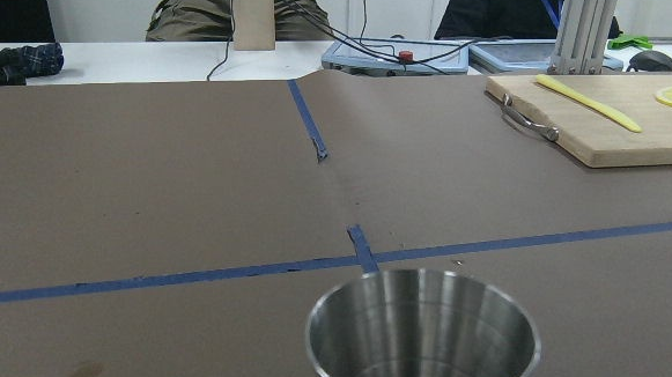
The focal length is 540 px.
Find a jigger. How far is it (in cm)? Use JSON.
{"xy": [422, 355], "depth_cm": 20.5}
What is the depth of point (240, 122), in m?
0.545
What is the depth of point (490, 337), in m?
0.196
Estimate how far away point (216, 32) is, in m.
1.430
